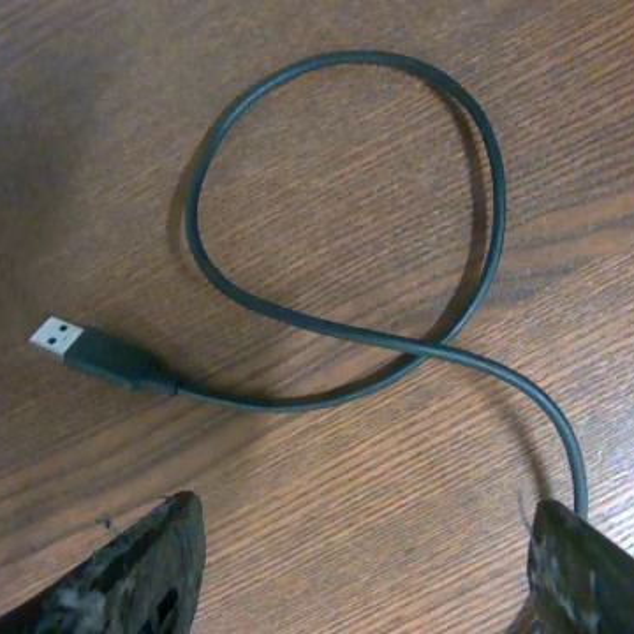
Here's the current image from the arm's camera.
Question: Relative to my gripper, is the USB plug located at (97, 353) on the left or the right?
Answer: left

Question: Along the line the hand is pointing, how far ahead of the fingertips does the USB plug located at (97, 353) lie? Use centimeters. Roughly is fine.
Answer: 10 centimeters

